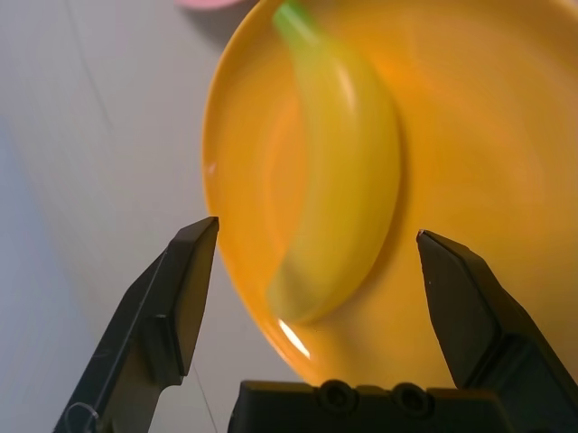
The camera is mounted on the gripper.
Distance, the spot at <455, 358> to the spot at <537, 401>, in centimetres?
2.6 cm
Depth to the spot at <314, 396>, please. (Unit: centimetres)
6.1 cm
the depth at the spot at <537, 401>, in centimetres?
7.3 cm
How far from the camera would you say the spot at <311, 400> is, in centimetres?
6.0 cm
Quick one: depth of the spot at <181, 355>, in centimetres?
8.8 cm
